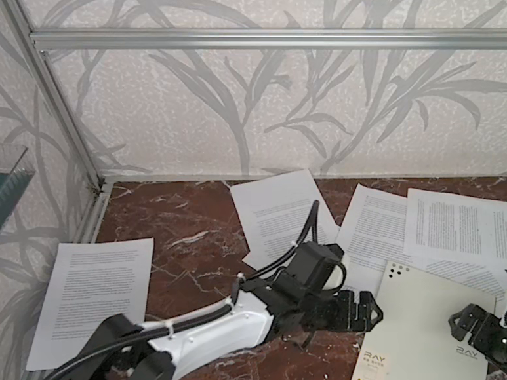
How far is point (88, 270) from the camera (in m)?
1.070
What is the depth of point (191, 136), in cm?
117.6
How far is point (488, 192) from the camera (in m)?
1.214
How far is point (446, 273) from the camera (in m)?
1.066
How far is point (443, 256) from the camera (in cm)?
109.8
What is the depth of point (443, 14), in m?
0.954
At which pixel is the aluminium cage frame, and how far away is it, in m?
(40, 379), 0.929 m
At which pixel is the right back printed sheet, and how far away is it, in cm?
(499, 234), 113.8 cm
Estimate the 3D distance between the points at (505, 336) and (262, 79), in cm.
70.6
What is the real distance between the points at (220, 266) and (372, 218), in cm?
37.8
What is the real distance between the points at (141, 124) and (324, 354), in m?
0.681
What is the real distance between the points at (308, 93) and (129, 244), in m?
0.534
